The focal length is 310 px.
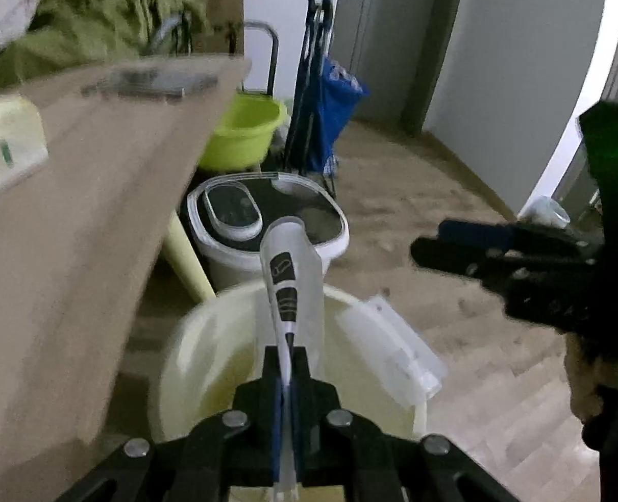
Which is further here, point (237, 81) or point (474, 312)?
point (474, 312)

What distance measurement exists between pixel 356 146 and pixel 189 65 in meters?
1.70

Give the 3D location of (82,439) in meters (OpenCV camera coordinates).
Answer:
(-0.076, 0.064, 0.071)

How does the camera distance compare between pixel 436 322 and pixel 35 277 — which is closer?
pixel 35 277

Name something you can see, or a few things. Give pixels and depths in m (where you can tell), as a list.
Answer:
- bench (30,284): 0.105 m
- cream bucket (193,351): 0.254 m
- clear plastic wrapper (291,279)
- wooden floor (479,366): 0.933 m

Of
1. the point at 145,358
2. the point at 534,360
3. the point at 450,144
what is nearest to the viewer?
the point at 145,358

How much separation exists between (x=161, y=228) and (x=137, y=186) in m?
0.04

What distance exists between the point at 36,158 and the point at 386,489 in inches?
10.70

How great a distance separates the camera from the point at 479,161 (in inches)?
73.90

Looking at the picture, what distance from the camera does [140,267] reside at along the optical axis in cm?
12.9

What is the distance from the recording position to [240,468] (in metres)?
0.06

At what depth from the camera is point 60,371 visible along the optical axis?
85 mm

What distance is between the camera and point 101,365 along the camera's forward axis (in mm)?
92

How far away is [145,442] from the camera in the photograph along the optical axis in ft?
0.20

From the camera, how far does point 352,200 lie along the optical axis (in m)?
1.47

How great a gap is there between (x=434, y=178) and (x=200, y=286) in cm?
174.5

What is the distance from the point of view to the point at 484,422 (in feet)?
2.56

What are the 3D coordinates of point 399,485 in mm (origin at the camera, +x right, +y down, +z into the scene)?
(21, 49, 51)
